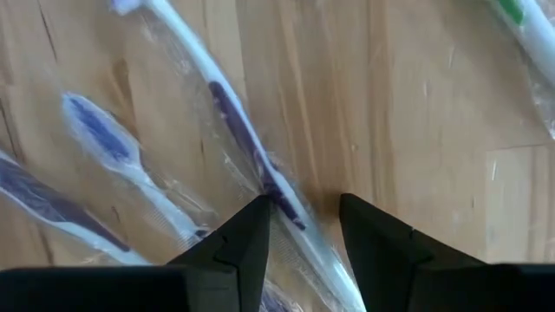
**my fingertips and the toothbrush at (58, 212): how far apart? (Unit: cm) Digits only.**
10.0

